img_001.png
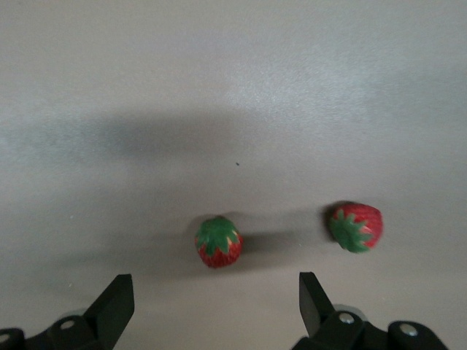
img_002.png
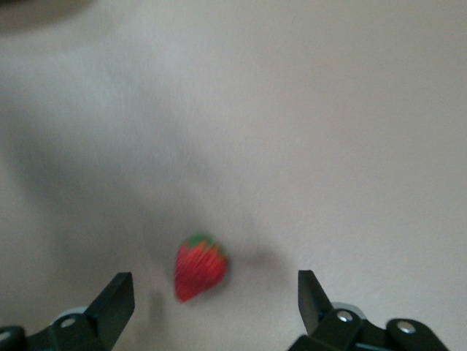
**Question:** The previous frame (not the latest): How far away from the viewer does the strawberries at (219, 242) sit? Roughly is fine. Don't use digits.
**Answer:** eighteen centimetres

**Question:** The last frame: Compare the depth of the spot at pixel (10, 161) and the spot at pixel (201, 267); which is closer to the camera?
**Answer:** the spot at pixel (201, 267)

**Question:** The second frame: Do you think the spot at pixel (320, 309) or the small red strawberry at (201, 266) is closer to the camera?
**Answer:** the spot at pixel (320, 309)

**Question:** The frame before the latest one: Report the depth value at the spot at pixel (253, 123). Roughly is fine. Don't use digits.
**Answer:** nineteen centimetres

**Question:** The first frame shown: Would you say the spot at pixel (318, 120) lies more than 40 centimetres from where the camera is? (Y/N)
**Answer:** N

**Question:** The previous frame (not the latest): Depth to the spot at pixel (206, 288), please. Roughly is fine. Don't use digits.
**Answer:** twenty-one centimetres

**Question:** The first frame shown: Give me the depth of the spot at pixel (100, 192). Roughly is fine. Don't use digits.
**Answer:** twenty centimetres

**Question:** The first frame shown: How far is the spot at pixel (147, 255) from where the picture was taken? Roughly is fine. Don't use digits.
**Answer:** twenty-one centimetres

